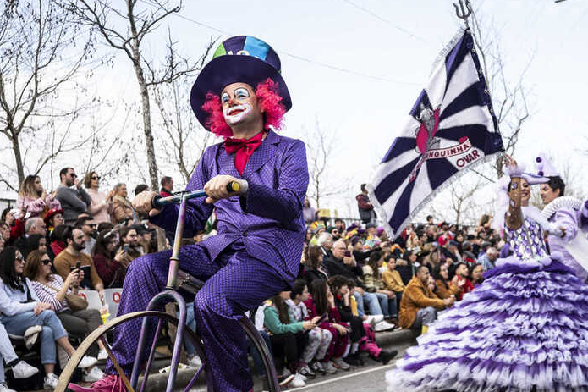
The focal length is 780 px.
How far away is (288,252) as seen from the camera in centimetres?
394

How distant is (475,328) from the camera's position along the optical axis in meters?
6.60

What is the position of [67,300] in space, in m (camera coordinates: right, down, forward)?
(-2.53, 1.17, 8.88)

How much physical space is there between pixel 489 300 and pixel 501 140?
1677 millimetres

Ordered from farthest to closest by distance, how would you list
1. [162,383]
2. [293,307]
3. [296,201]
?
[293,307], [162,383], [296,201]

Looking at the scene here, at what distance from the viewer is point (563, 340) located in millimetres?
6319

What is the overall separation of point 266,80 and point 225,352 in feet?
4.88

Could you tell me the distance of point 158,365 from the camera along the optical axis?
32.7 ft

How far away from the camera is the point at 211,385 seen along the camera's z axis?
382cm

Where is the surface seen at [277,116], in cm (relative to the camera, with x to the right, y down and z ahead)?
(-8, -43, 429)

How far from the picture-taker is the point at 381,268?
1533cm

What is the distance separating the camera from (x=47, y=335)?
802cm

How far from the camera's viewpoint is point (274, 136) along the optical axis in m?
4.26

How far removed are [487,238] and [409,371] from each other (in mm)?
16252

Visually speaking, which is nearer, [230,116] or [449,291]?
[230,116]

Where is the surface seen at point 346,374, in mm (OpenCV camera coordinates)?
(734, 2484, 10813)

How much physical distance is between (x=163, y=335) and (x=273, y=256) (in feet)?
9.15

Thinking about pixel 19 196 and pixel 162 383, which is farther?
pixel 19 196

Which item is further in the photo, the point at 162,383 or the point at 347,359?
the point at 347,359

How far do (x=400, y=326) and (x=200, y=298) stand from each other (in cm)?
1058

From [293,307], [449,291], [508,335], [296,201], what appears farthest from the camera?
[449,291]

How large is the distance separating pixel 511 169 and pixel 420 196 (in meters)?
0.91

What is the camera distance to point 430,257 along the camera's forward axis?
14900 millimetres
